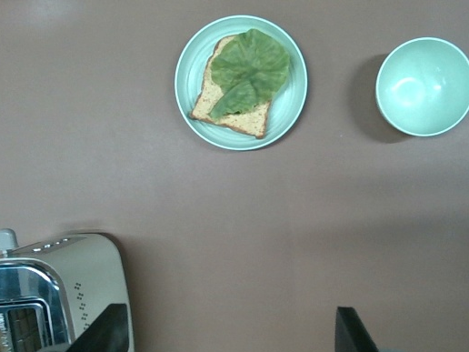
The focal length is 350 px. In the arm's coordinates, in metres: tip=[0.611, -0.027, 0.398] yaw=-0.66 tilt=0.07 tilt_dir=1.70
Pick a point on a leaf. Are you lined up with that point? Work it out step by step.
Leaf: at (250, 68)
Going straight down, the gripper lands at: (262, 222)
Error right in the picture ≈ -0.012 m
Error up in the picture ≈ 0.236 m
Picture right, in the arm's axes = (cos(yaw), sin(yaw)) = (cos(-0.66), sin(-0.66)) = (0.790, -0.613)
Picture up, in the arm's axes = (-sin(yaw), cos(yaw)) = (0.613, 0.790)
Move = error right × picture right + error up × picture up = -0.012 × (0.790, -0.613) + 0.236 × (0.613, 0.790) = (0.135, 0.194) m
Target = tip + move = (0.611, -0.027) + (0.135, 0.194) = (0.746, 0.167) m
Distance to move = √(0.135² + 0.194²) = 0.236 m
Lined up (within 0.02 m)? 0.236 ≥ 0.02, so no
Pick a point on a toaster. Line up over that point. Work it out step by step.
Toaster: at (43, 293)
Going straight down, the gripper lands at: (262, 222)
Error right in the picture ≈ -0.252 m
Error up in the picture ≈ -0.059 m
Picture right, in the arm's axes = (cos(yaw), sin(yaw)) = (cos(-0.66), sin(-0.66)) = (0.790, -0.613)
Picture up, in the arm's axes = (-sin(yaw), cos(yaw)) = (0.613, 0.790)
Move = error right × picture right + error up × picture up = -0.252 × (0.790, -0.613) + (-0.059) × (0.613, 0.790) = (-0.235, 0.108) m
Target = tip + move = (0.611, -0.027) + (-0.235, 0.108) = (0.376, 0.081) m
Distance to move = √((-0.235)² + 0.108²) = 0.259 m
Lined up before the move (within 0.02 m)? 0.259 ≥ 0.02, so no
